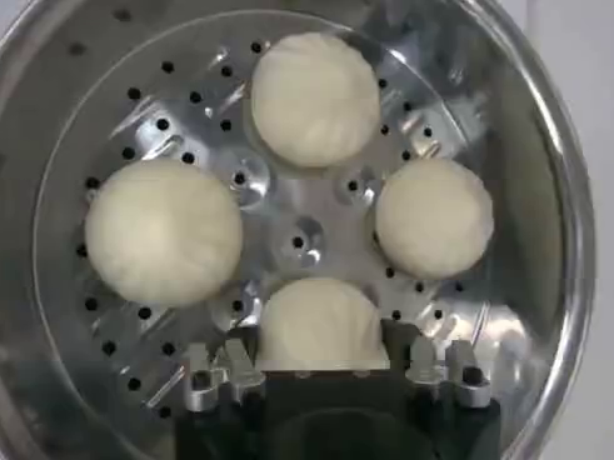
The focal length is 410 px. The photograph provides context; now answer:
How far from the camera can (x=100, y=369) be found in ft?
0.678

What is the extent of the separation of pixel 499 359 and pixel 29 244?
0.853 feet

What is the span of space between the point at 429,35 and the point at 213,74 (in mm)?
128

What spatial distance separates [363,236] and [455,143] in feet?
0.289

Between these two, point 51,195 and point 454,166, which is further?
point 454,166

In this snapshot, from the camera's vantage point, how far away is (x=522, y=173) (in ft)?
0.777

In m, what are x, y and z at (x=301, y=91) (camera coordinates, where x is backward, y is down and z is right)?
(-0.210, -0.071, -0.003)

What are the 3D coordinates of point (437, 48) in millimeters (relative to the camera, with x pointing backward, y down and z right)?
(-241, -107, 77)

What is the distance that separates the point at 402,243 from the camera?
245mm

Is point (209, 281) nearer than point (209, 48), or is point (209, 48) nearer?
point (209, 281)

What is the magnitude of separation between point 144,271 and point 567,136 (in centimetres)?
22.1

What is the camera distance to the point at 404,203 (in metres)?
0.239

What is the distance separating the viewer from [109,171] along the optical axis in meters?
0.218

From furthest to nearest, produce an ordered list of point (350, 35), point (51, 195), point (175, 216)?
1. point (350, 35)
2. point (51, 195)
3. point (175, 216)

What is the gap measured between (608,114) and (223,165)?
44.0cm

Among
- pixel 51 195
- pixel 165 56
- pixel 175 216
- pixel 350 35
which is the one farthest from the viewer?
pixel 350 35

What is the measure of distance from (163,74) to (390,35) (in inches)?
5.48

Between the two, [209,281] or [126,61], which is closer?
[209,281]

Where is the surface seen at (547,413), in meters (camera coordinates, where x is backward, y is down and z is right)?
(-0.204, 0.092, 0.121)

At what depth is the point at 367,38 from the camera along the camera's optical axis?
0.262 metres

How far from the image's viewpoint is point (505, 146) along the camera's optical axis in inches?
9.50

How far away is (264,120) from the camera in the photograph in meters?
0.223

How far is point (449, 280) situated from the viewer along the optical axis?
26.9cm
